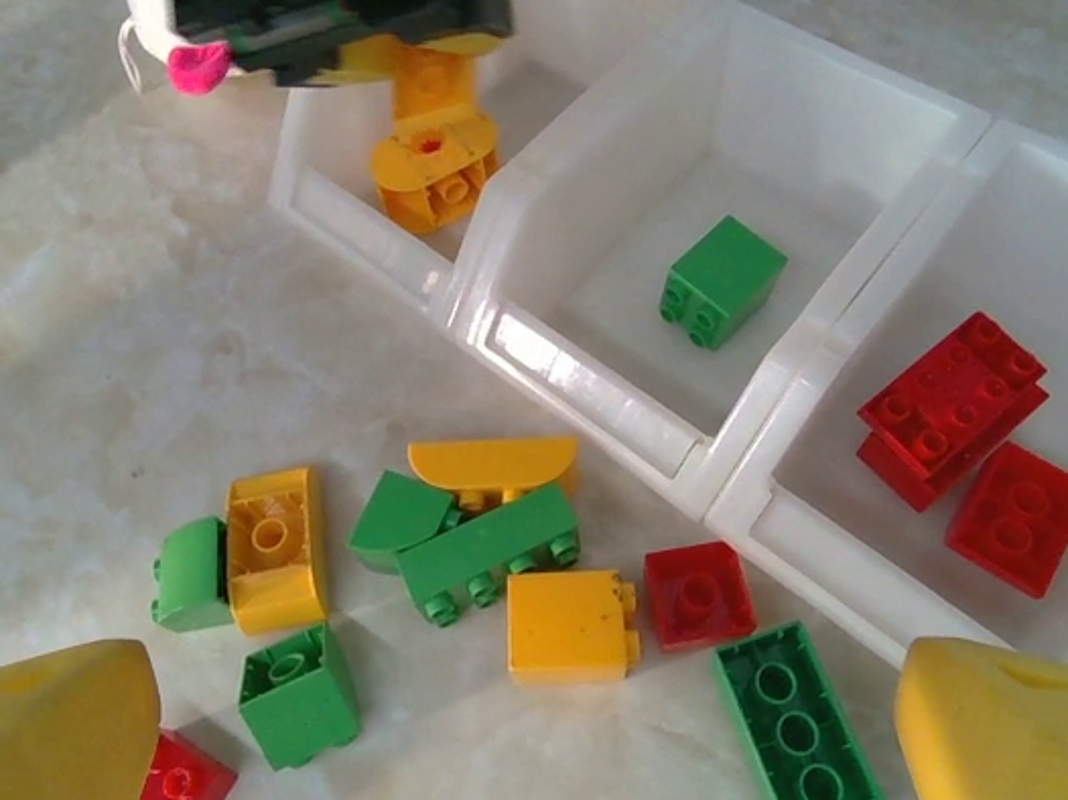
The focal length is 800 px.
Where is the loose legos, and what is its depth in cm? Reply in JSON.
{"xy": [571, 624], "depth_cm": 26.4}
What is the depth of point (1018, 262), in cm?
31.8
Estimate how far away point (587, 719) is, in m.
0.279
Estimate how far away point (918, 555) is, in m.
0.293
